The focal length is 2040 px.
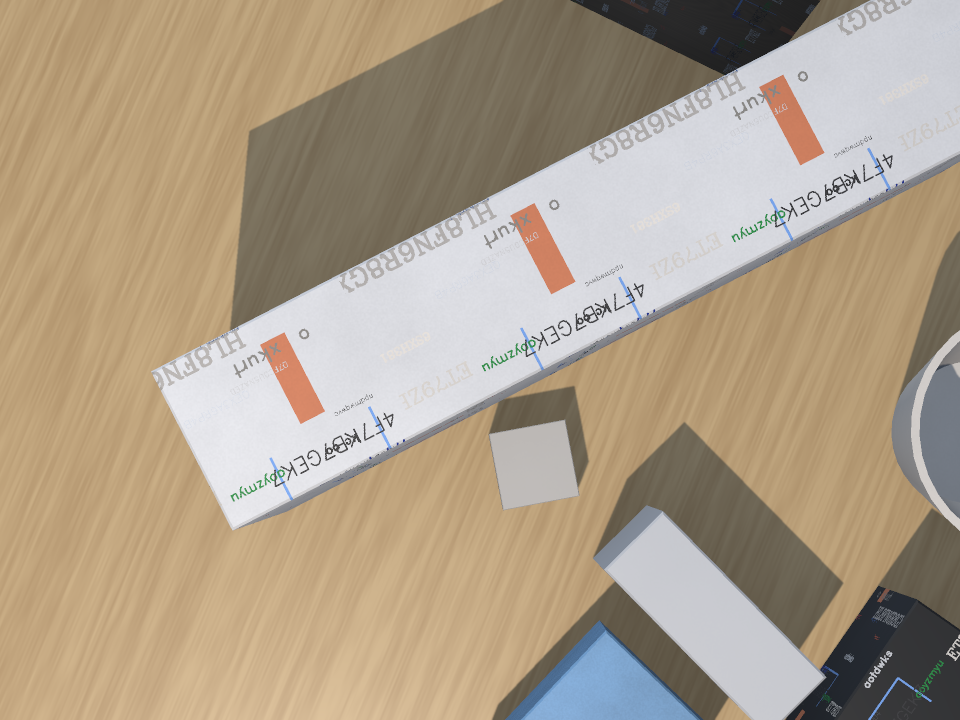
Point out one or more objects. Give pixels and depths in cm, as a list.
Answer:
- block [534,465]: 77.8 cm

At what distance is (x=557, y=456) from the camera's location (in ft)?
2.553

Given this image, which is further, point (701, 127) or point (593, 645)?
point (593, 645)

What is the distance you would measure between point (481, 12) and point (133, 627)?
0.281 m

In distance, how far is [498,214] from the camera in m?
0.628

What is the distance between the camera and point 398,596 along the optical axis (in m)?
0.806

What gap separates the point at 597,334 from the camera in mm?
627

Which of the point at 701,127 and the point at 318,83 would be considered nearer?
the point at 701,127

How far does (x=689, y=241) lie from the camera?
628 mm

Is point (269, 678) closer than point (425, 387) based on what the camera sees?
No

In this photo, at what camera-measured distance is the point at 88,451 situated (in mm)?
808

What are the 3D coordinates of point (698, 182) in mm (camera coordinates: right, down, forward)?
(67, -55, 629)

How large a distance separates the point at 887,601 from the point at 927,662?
4.5cm

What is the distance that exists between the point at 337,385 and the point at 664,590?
171 mm

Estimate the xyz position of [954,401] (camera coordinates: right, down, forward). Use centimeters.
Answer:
(18.7, 1.6, 80.5)

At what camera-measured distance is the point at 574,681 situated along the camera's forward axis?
761 mm

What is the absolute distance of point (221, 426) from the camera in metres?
0.625

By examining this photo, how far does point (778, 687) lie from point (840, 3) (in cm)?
27.6
